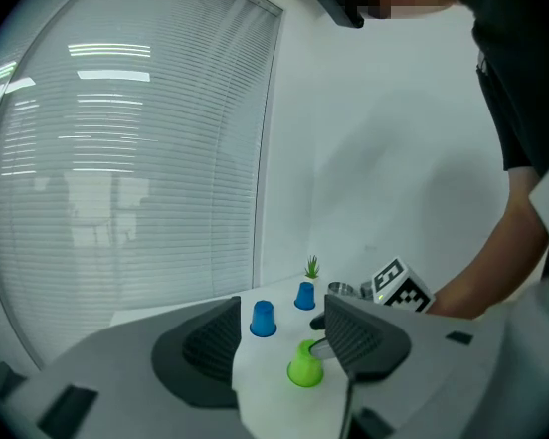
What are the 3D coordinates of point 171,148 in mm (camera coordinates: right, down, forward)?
(-316, -216, 388)

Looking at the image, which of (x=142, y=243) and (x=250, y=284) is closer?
(x=142, y=243)

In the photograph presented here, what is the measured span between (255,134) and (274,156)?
0.373 ft

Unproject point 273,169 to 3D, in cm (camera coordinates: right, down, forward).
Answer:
(-0.7, -19.9, 58.2)

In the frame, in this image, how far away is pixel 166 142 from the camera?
0.376 meters

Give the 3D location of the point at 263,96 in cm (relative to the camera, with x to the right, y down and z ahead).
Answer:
(-5.3, -51.9, 52.9)

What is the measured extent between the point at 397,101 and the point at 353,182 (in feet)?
1.212

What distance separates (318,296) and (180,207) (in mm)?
577

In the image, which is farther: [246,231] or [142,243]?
[246,231]

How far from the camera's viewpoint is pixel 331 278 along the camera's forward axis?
24.46 inches

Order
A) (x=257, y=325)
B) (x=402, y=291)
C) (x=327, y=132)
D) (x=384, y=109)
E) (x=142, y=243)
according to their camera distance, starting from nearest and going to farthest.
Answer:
(x=402, y=291) < (x=257, y=325) < (x=142, y=243) < (x=384, y=109) < (x=327, y=132)

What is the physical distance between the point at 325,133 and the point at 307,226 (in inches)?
18.37

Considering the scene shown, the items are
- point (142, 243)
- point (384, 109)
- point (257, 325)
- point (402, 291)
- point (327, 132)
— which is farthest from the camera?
point (327, 132)

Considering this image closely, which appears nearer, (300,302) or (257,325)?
(257,325)

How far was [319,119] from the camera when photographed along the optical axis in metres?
0.676

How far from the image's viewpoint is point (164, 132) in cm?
36.7

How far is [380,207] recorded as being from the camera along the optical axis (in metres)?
0.461

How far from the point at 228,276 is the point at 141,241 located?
320 millimetres

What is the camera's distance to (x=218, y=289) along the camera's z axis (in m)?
0.522

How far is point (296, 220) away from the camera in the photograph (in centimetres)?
68.0

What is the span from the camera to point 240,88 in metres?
0.473

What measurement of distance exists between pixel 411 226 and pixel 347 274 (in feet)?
1.005

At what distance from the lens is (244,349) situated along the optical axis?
0.278m
